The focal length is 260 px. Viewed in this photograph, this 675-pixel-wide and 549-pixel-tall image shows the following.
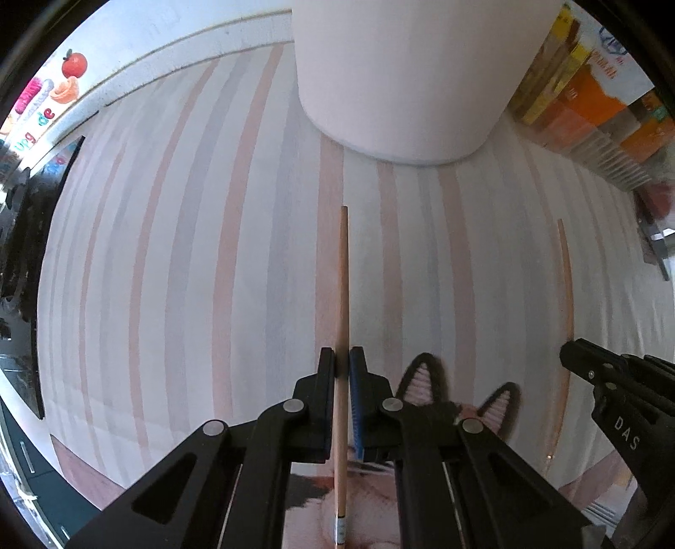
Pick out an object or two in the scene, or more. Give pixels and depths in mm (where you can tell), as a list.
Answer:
- white cylindrical container (401, 76): 95 mm
- striped placemat (190, 254): 164 mm
- chopstick (344, 296)

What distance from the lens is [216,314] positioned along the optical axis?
15.9cm

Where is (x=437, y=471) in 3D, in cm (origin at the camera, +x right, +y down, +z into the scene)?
(2.3, 4.3, 4.6)

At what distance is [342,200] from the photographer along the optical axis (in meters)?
0.171

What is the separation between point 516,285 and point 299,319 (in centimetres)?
16.3

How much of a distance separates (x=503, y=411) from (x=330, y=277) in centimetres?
16.6

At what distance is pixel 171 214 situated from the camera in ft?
0.551

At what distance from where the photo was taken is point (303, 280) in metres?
0.163

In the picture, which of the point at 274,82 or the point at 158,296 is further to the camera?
the point at 274,82

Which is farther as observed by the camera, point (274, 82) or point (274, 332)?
point (274, 82)

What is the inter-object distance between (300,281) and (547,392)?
0.736 ft

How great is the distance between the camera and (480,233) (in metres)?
0.171

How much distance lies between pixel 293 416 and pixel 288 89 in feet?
0.831

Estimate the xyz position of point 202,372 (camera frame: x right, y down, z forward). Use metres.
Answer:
(-0.093, 0.058, 0.153)

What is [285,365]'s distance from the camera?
15.6cm

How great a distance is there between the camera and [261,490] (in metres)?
0.042

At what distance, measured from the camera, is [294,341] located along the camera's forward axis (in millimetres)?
158

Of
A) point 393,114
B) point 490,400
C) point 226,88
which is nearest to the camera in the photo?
point 393,114
